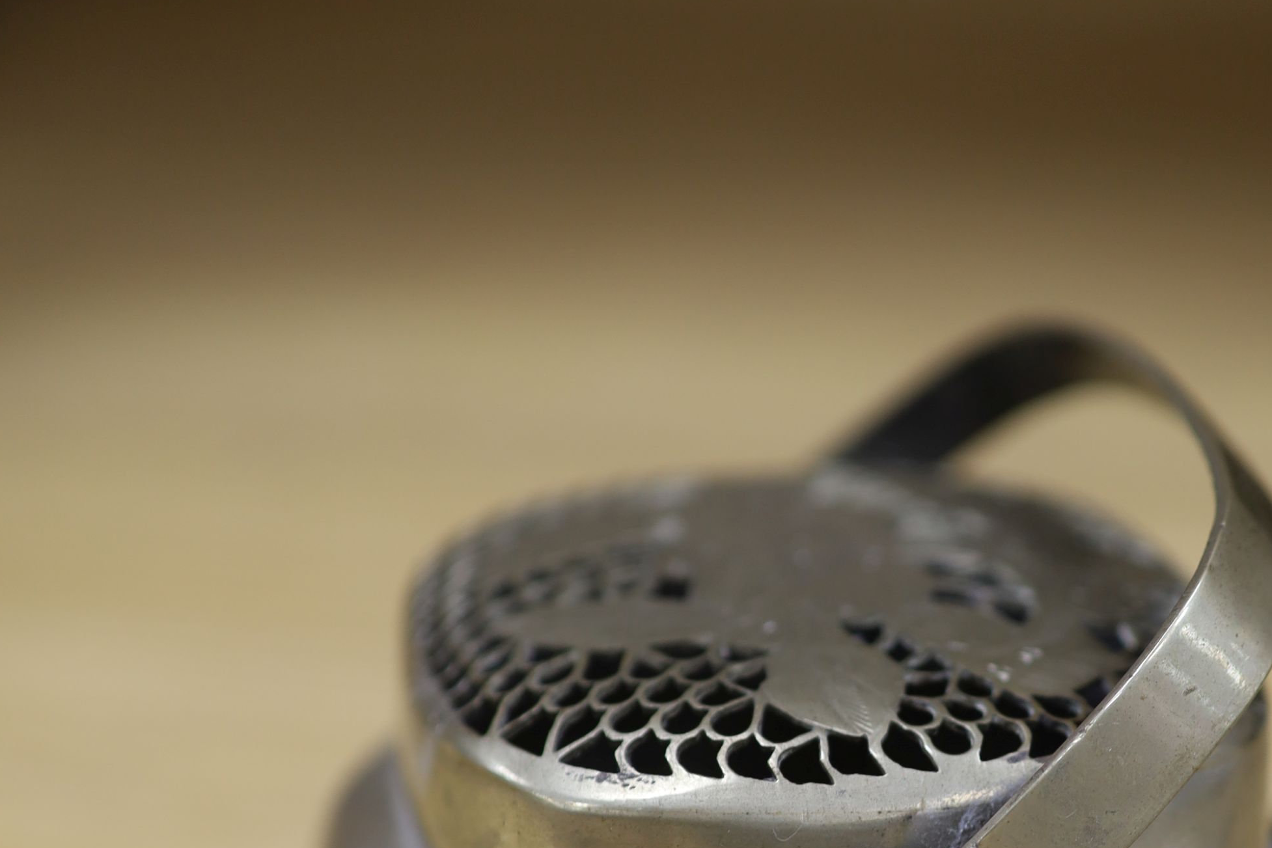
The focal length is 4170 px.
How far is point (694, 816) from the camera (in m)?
0.354
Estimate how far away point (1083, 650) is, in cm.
37.5
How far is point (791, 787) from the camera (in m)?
0.355
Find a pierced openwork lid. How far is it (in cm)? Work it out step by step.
Location: (784, 712)
Edge pixels: (415, 724), (1258, 707)
Size in pixels = √((1258 - 415)² + (724 - 707)²) = 843 px
Physical size ≈ 7.5 cm
Depth = focal length · physical size / size in pixels = 4170 · 7.5 / 843 = 37.1 cm
